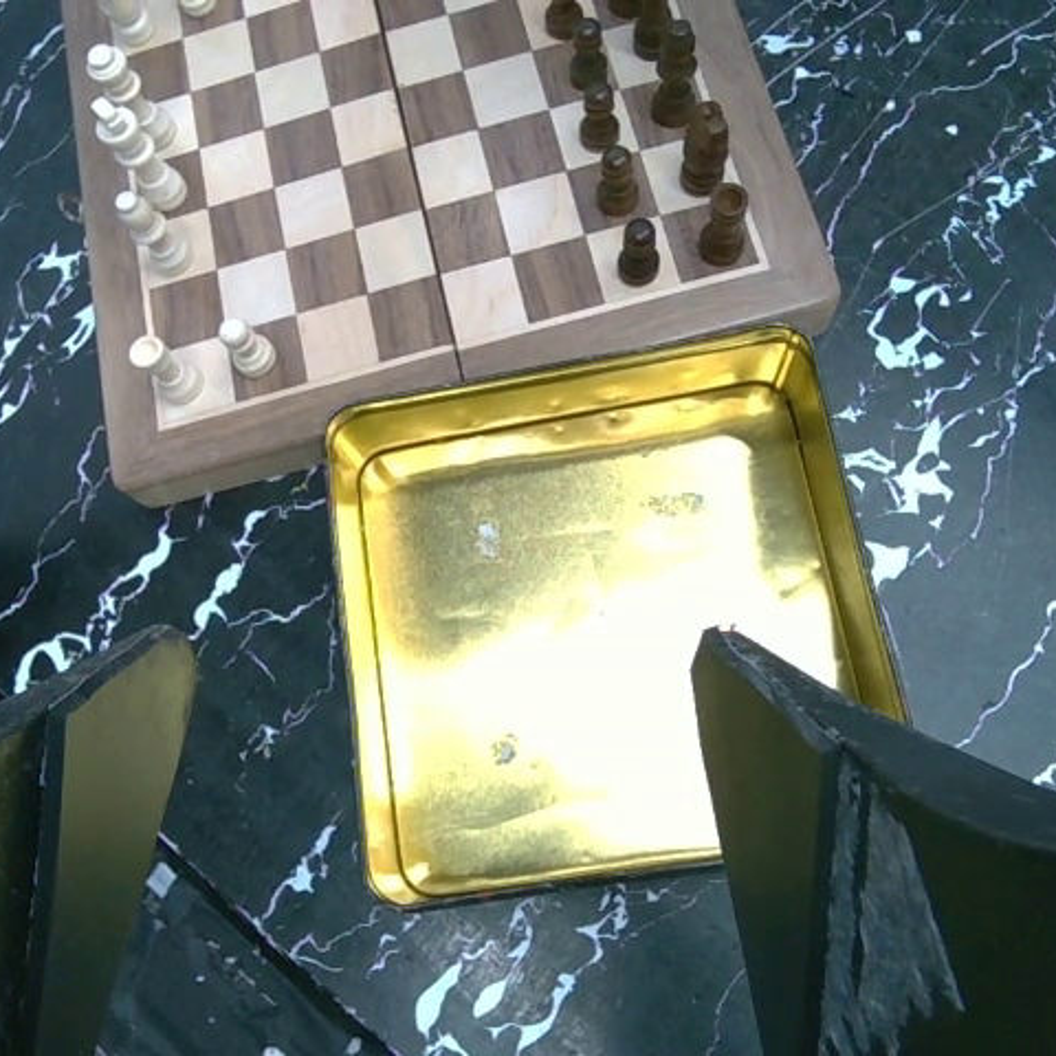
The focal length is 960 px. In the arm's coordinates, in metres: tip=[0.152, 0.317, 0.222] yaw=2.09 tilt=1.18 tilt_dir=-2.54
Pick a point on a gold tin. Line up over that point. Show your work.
Gold tin: at (590, 507)
Spot straight below the gripper: (561, 754)
Gap right in the image: about 0.014 m
Gap up in the image: about 0.091 m
Image right, in the arm's axes = (cos(yaw), sin(yaw)) = (cos(2.09), sin(2.09)) = (-0.496, 0.868)
Image up, in the arm's axes = (-sin(yaw), cos(yaw)) = (-0.868, -0.496)
Move = gap right * image right + gap up * image up = 0.014 * (-0.496, 0.868) + 0.091 * (-0.868, -0.496) = (-0.086, -0.033) m
New position = tip + move = (0.152, 0.317) + (-0.086, -0.033) = (0.066, 0.284) m
Length of the move = sqrt((-0.086)^2 + (-0.033)^2) = 0.092 m
Lined up before the move (within 0.02 m)? 0.092 >= 0.02, so no
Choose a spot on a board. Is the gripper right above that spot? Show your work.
Board: at (403, 240)
Spot straight below the gripper: (561, 754)
Gap right in the image: about -0.055 m
Gap up in the image: about 0.198 m
Image right, in the arm's axes = (cos(yaw), sin(yaw)) = (cos(2.09), sin(2.09)) = (-0.496, 0.868)
Image up, in the arm's axes = (-sin(yaw), cos(yaw)) = (-0.868, -0.496)
Move = gap right * image right + gap up * image up = -0.055 * (-0.496, 0.868) + 0.198 * (-0.868, -0.496) = (-0.145, -0.146) m
New position = tip + move = (0.152, 0.317) + (-0.145, -0.146) = (0.007, 0.171) m
Length of the move = sqrt((-0.145)^2 + (-0.146)^2) = 0.206 m
Lined up (within 0.02 m)? 0.206 >= 0.02, so no
